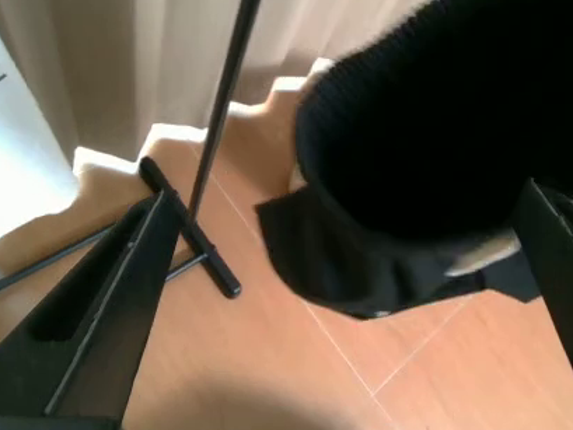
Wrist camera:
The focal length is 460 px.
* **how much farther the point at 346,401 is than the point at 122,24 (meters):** 0.343
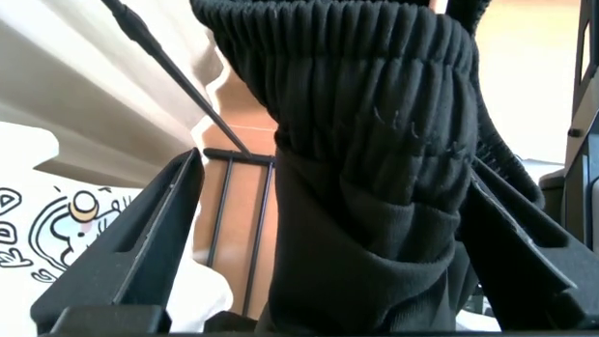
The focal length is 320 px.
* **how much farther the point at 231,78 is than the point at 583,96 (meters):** 1.003
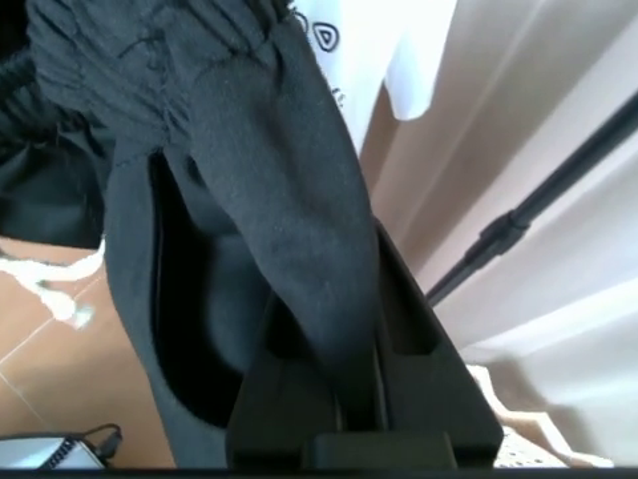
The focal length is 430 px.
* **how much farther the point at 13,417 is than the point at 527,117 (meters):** 0.442
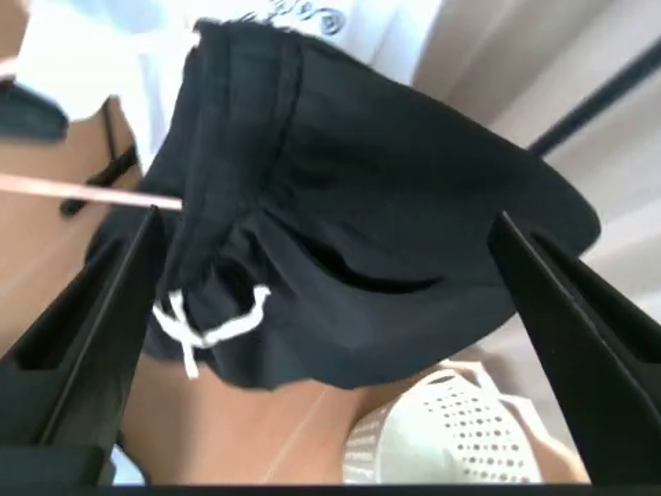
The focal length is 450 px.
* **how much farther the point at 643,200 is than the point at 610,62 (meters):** 0.121
